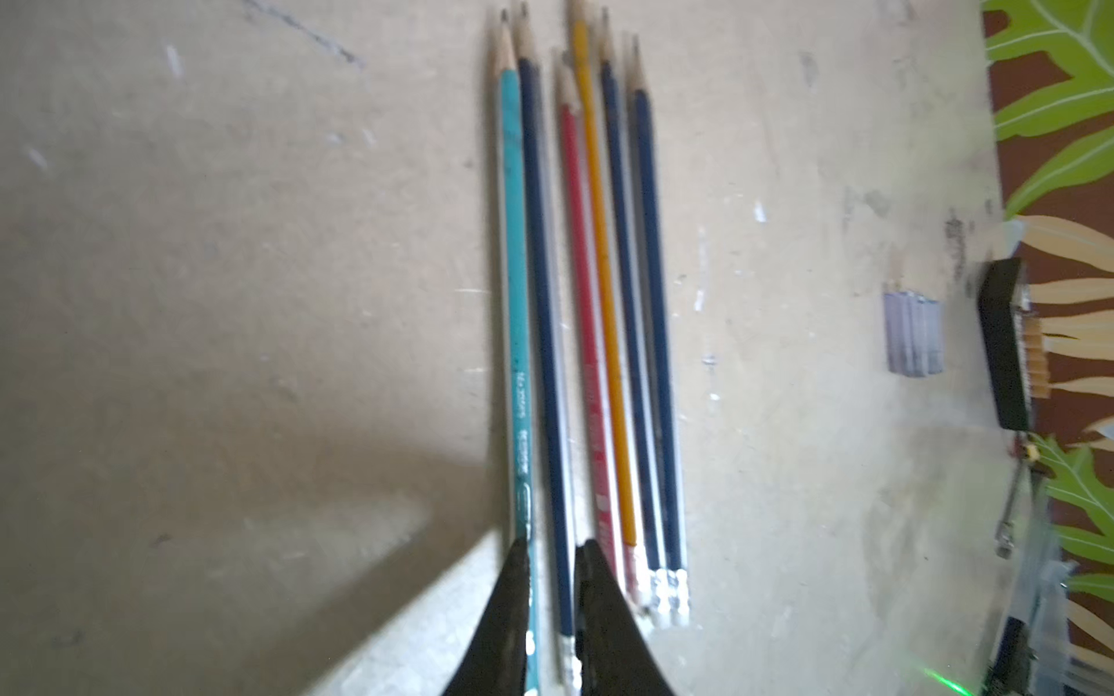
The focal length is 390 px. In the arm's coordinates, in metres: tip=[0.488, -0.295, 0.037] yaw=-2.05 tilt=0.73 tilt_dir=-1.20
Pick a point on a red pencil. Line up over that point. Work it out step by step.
Red pencil: pixel (597, 407)
Where the gripper would land: (527, 542)
Offset right in the image: about 0.023 m
Offset up in the image: about 0.033 m
Image right, in the arm's axes = (cos(yaw), sin(yaw)) = (cos(-2.05), sin(-2.05)) = (-0.461, -0.887)
Image up, in the arm's axes = (-sin(yaw), cos(yaw)) = (0.887, -0.461)
Move = offset right * image right + offset up * image up = 0.023 * (-0.461, -0.887) + 0.033 * (0.887, -0.461) = (0.019, -0.036) m
Goal = tip + move = (0.488, -0.295) + (0.019, -0.036) = (0.507, -0.331) m
Distance to move = sqrt(0.019^2 + (-0.036)^2) = 0.041 m
Lined up to begin with (within 0.02 m)? 0.041 >= 0.02, so no
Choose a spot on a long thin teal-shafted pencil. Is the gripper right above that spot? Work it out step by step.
Long thin teal-shafted pencil: pixel (508, 97)
Where the gripper would land: (527, 542)
Offset right in the image: about -0.009 m
Offset up in the image: about 0.113 m
Image right, in the arm's axes = (cos(yaw), sin(yaw)) = (cos(-2.05), sin(-2.05)) = (-0.461, -0.887)
Image up, in the arm's axes = (-sin(yaw), cos(yaw)) = (0.887, -0.461)
Move = offset right * image right + offset up * image up = -0.009 * (-0.461, -0.887) + 0.113 * (0.887, -0.461) = (0.104, -0.044) m
Goal = tip + move = (0.488, -0.295) + (0.104, -0.044) = (0.592, -0.339) m
Distance to move = sqrt(0.104^2 + (-0.044)^2) = 0.113 m
Lined up (within 0.02 m)? 0.113 >= 0.02, so no
